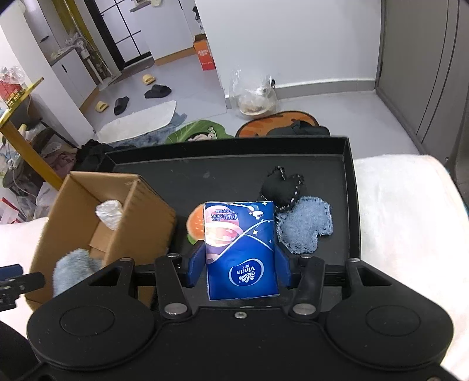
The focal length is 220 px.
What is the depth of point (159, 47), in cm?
180.4
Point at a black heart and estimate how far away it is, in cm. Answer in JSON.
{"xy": [281, 187], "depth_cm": 24.5}
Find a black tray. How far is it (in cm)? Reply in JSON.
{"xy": [350, 187], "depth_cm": 22.8}
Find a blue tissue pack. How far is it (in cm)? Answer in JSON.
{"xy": [240, 249], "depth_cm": 13.3}
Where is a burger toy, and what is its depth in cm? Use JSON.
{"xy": [195, 225], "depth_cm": 23.6}
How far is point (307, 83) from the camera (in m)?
1.06
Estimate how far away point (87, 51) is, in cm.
177.2
